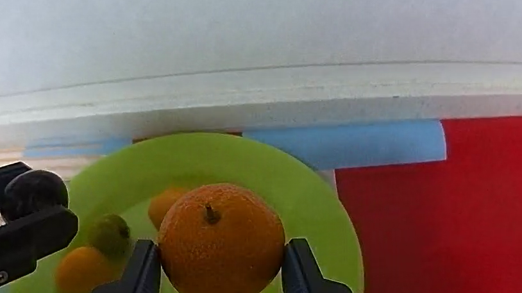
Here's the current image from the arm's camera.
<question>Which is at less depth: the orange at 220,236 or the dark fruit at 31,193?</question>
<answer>orange</answer>
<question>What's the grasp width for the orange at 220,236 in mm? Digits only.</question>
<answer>37</answer>
